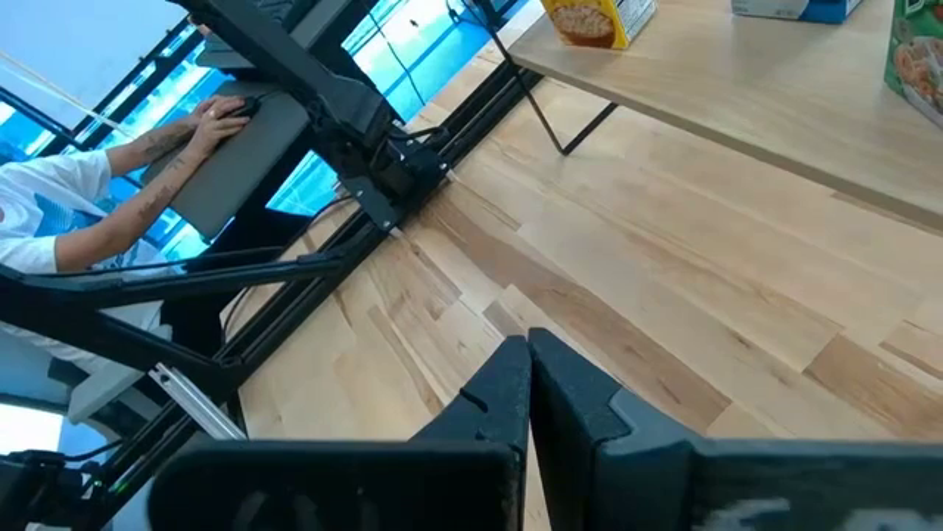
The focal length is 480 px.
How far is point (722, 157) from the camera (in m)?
0.453
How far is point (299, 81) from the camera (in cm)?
51.7
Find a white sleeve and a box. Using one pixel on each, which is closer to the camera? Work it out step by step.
White sleeve: at (27, 252), depth: about 91.4 cm
Box: at (594, 22), depth: about 36.7 cm
Depths: 36.7 < 91.4
Answer: box
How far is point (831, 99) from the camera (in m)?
0.258
